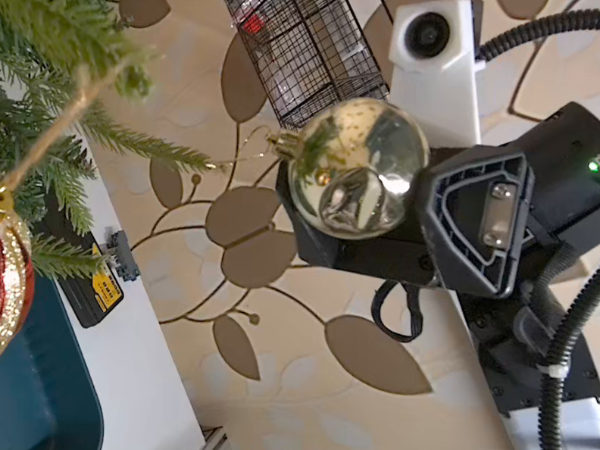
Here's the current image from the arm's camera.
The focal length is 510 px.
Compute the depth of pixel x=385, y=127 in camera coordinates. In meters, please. 0.245 m.
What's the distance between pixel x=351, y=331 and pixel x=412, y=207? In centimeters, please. 57.2 cm.
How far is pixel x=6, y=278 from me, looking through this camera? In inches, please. 5.7 in.
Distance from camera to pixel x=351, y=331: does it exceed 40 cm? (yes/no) Yes.
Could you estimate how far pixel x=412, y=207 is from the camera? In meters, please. 0.245 m.
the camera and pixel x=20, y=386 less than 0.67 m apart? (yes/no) Yes.
